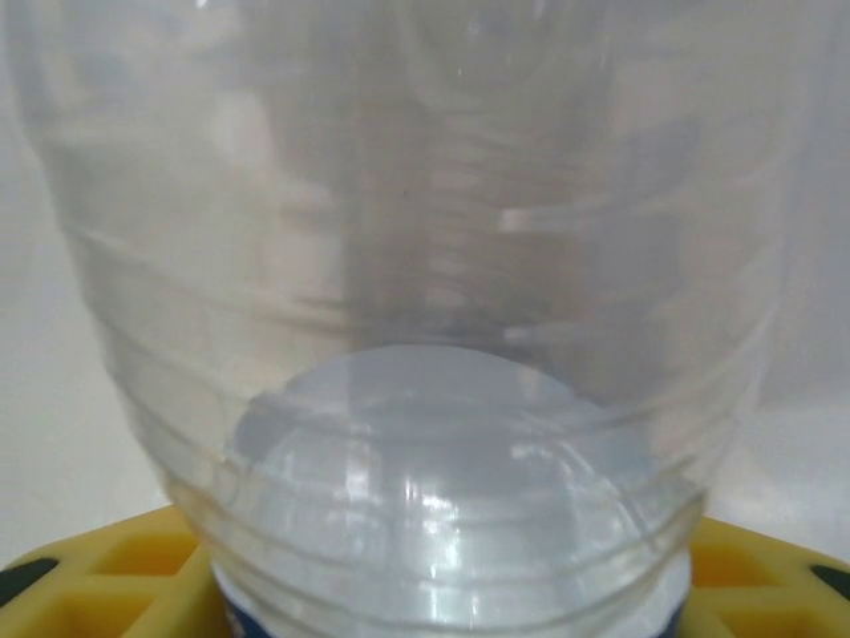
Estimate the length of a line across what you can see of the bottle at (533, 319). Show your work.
Actual span ≈ 13.5 cm
Endpoints: (94, 319), (770, 319)
Span in the image = 770 − 94 = 676 px
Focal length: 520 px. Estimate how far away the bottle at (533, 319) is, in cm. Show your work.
Distance from the camera = focal length × actual span / span in the image = 520 × 13.5 / 676 = 10.4 cm
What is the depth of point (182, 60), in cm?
9.2
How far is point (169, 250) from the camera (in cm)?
10.4
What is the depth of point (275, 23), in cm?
8.8
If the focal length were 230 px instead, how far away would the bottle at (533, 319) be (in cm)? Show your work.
Distance from the camera = focal length × actual span / span in the image = 230 × 13.5 / 676 = 4.6 cm
